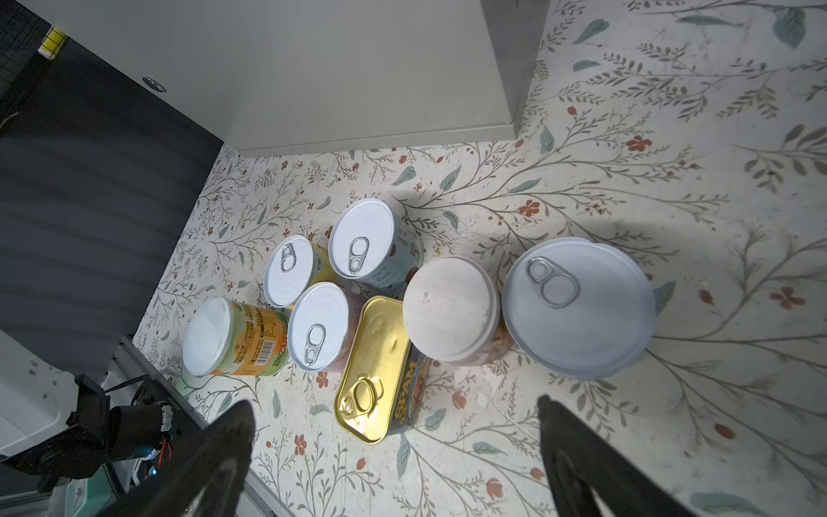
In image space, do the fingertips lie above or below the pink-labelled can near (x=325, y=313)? In the frame, the fingertips are below the pink-labelled can near (x=325, y=313).
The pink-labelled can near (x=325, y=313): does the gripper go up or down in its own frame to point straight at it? Move down.
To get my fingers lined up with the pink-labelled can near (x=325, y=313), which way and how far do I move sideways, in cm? Something like 6.3 centimetres to the left.
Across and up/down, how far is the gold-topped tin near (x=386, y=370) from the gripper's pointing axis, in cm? Aligning the claw with the gold-topped tin near (x=386, y=370) in gripper coordinates takes 0.8 centimetres to the left and 9.2 centimetres down.
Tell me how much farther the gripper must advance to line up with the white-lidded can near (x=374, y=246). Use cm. Estimated 17.2 centimetres.
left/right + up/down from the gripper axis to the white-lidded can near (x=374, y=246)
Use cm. The gripper should go 1.9 centimetres to the left and 2.5 centimetres down.
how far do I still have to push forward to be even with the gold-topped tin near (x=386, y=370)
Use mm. Close to 102 millimetres.
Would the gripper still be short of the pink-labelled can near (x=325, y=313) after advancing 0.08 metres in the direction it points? yep
